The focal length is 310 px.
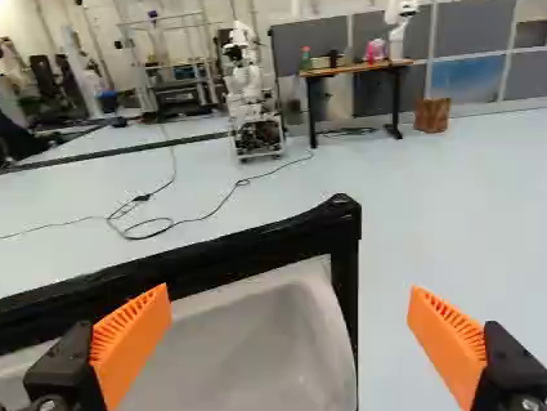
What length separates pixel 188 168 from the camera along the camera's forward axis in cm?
312.1

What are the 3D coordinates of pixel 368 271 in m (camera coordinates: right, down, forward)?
(0.447, 0.309, 1.391)

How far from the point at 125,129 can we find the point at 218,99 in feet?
5.306

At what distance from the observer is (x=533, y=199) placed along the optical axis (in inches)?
69.48

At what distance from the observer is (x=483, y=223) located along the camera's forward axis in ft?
5.267

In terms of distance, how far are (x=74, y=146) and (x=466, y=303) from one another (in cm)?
523.7

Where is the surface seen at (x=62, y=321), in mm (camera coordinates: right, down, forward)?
(-139, 77, 205)

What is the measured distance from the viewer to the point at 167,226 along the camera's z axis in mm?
2052

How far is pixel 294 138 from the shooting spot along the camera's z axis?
3.611m

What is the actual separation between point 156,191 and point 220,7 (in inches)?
227.65

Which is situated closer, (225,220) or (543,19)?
(225,220)

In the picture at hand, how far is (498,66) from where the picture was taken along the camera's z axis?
11.069 feet

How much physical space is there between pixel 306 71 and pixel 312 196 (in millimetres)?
1568

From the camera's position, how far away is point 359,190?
2186mm

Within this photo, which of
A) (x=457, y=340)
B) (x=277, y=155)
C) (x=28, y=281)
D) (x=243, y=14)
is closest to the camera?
(x=457, y=340)

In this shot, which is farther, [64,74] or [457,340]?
[64,74]

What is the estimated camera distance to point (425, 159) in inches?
101.31

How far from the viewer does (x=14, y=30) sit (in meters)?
6.757

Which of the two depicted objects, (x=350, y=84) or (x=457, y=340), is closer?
(x=457, y=340)

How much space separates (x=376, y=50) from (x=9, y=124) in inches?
184.28

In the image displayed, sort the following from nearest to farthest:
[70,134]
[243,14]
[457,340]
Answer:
[457,340] < [70,134] < [243,14]

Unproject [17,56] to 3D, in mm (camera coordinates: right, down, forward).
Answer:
(-5153, -2999, 6601)

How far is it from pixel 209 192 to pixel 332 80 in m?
1.954
